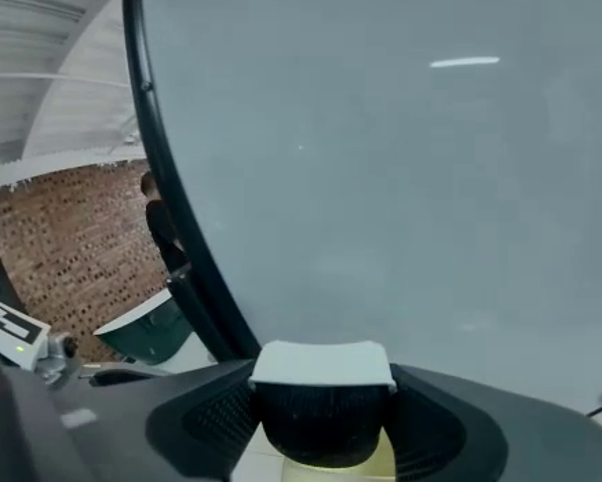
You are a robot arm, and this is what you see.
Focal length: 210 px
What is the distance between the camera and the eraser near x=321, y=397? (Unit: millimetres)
65 mm from the camera.
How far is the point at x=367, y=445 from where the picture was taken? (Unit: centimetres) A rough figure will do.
Around 6 cm.
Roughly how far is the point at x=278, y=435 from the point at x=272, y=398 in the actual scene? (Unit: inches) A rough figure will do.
Around 1 in, point to point.
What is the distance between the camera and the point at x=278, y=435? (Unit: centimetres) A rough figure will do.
Close to 7 cm.
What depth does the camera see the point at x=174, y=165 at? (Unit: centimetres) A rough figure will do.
It's about 9 cm away.
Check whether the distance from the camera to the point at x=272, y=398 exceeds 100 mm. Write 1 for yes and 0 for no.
0
